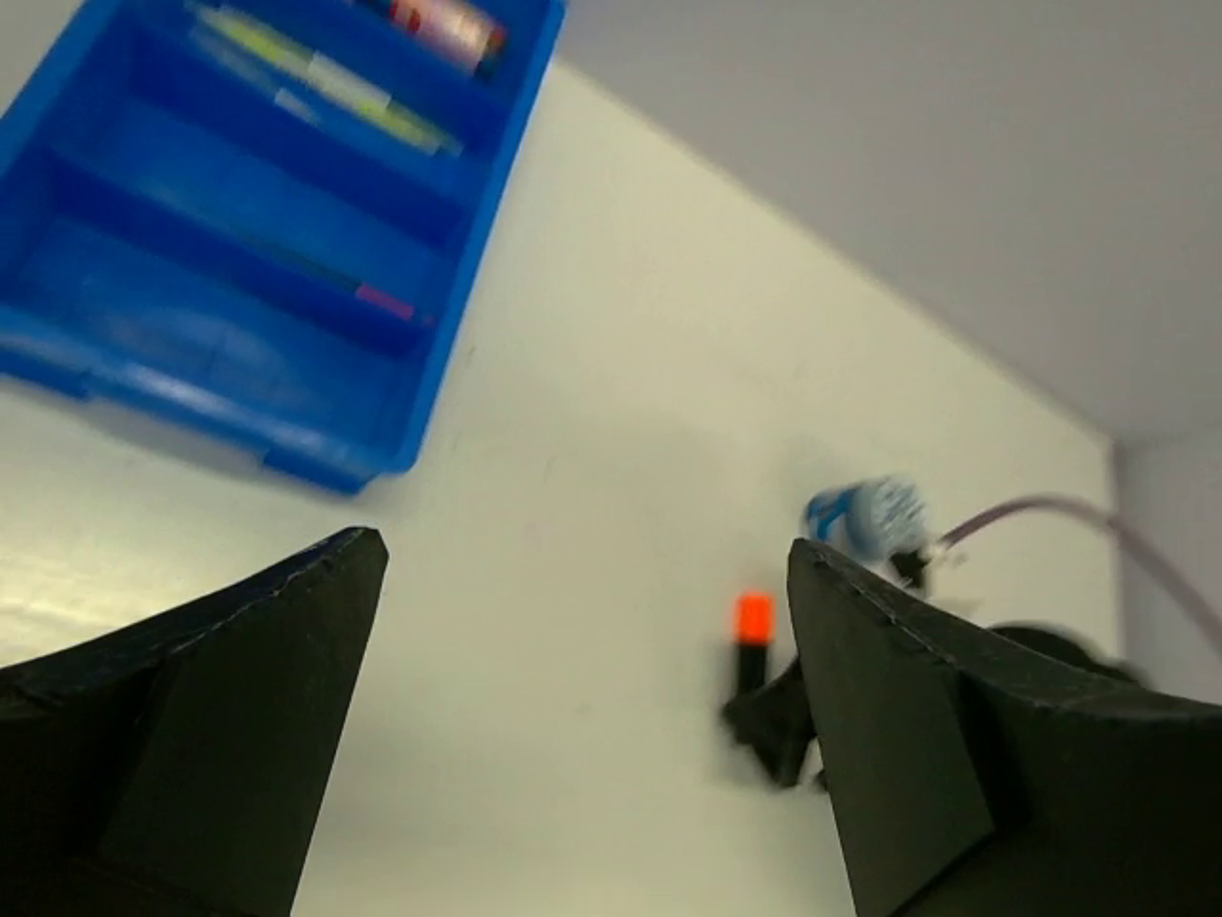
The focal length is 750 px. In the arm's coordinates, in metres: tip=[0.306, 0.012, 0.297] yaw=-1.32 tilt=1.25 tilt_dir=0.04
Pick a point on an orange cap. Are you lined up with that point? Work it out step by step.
Orange cap: at (753, 621)
Spot straight below the gripper: (300, 638)
Offset right in the image ≈ 0.301 m
Offset up in the image ≈ 0.025 m
Image right, in the arm's axes = (cos(yaw), sin(yaw)) = (cos(-1.32), sin(-1.32)) = (0.248, -0.969)
Image up, in the arm's axes = (-sin(yaw), cos(yaw)) = (0.969, 0.248)
Move = offset right × image right + offset up × image up = 0.301 × (0.248, -0.969) + 0.025 × (0.969, 0.248) = (0.099, -0.285) m
Goal = tip + move = (0.306, 0.012) + (0.099, -0.285) = (0.405, -0.273) m
Length of the move = √(0.099² + (-0.285)²) = 0.302 m
Lined up (within 0.02 m)? 0.302 ≥ 0.02, so no
